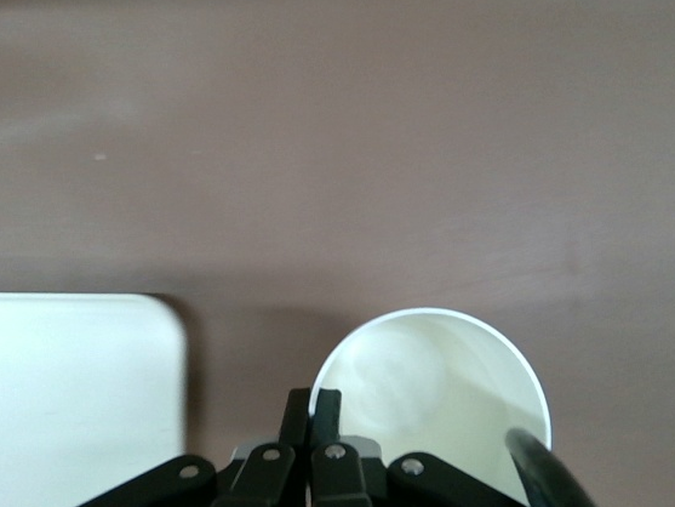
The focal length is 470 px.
what's the gap in depth from the white cup located at [432, 393] to pixel [181, 312]
I need it in centimetres. No need to be exact. Tell me briefly. Roughly 10 cm farther from the camera.
Say which is nearer to the lens: pixel [503, 457] or pixel [114, 165]. Answer in a sentence. Pretty sure it's pixel [503, 457].
Let me know the depth of pixel [247, 43]. I need it in centimetres. No need to be exact. Answer in a sentence. The depth is 31 cm.
What's the camera depth reading for pixel [495, 414] in centimetres? No need to be exact. Answer in a sentence. The camera is 18 cm from pixel [495, 414].
